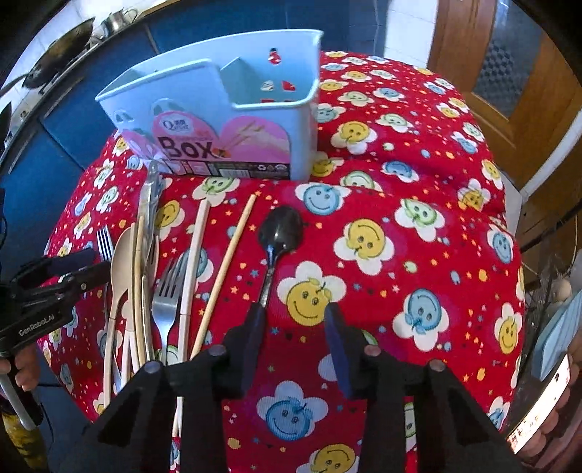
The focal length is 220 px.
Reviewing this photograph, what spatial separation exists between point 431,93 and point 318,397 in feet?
1.254

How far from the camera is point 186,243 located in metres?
0.158

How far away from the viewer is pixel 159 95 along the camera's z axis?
100 millimetres

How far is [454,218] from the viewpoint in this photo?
5.44 inches

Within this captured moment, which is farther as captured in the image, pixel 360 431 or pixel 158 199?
pixel 158 199

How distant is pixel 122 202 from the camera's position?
187 millimetres

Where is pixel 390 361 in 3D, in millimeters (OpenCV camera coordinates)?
(36, 40, 69)

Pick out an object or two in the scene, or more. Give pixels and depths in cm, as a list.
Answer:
- black spoon (280, 233): 14.5 cm
- blue box (218, 109): 11.3 cm

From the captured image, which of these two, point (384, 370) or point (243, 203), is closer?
point (384, 370)

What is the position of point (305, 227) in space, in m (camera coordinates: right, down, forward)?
(0.010, -0.017, 0.150)

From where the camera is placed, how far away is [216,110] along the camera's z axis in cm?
11.4

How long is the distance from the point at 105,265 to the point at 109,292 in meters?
0.025

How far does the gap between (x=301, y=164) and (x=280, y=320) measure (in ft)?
0.373

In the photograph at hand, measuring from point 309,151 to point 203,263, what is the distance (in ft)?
0.376

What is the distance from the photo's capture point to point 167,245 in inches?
6.30

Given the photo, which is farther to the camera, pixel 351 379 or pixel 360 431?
pixel 360 431

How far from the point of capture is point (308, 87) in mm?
139

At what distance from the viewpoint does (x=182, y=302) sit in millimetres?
134
